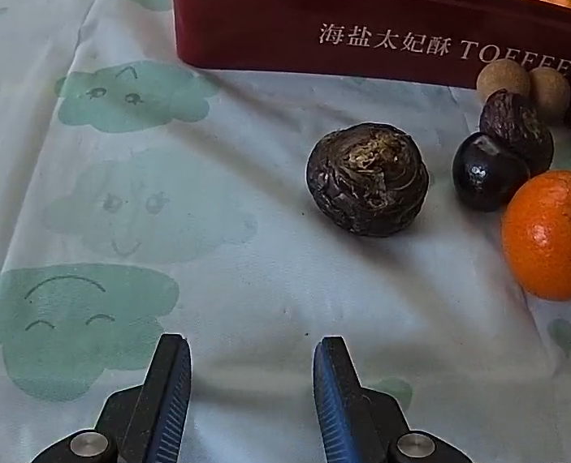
In terms of distance to the camera, between the point at (365, 117) and the point at (202, 363) the larger belongs to the point at (365, 117).
The photo places the point at (270, 13) at a depth of 17.8 cm.
The real-world distance between the point at (202, 363) and the point at (365, 117) is approximately 11.4 cm.
The point at (187, 150) appears at a camera distance of 17.0 cm.
The point at (189, 272) lies at roughly 14.3 cm from the camera.
Along the camera's viewing axis, the point at (513, 123) is 16.6 cm out.
The camera is separated from the point at (232, 280) by 14.3 cm.
